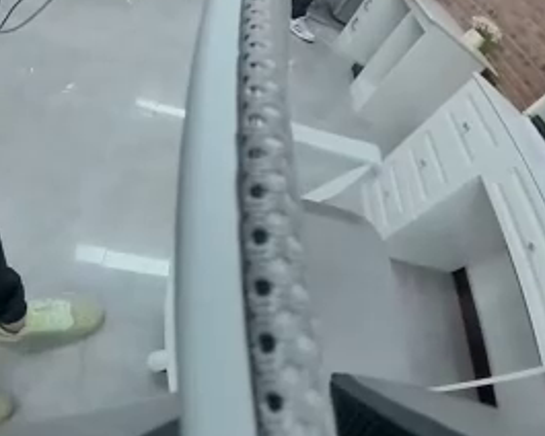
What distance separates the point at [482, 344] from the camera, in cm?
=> About 123.5 cm.
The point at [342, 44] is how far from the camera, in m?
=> About 2.317 m.
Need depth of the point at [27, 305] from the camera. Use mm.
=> About 688 mm.
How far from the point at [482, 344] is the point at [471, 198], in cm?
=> About 81.3 cm.
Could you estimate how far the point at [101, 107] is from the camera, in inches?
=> About 42.9 in.
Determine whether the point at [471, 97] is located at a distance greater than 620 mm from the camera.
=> Yep.
